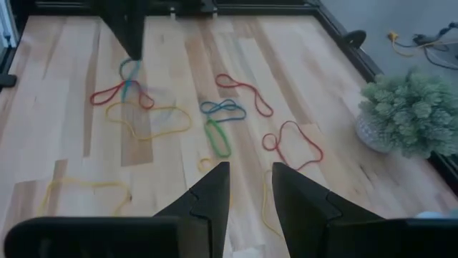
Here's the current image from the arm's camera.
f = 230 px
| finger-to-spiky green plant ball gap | 0.349 meters. |
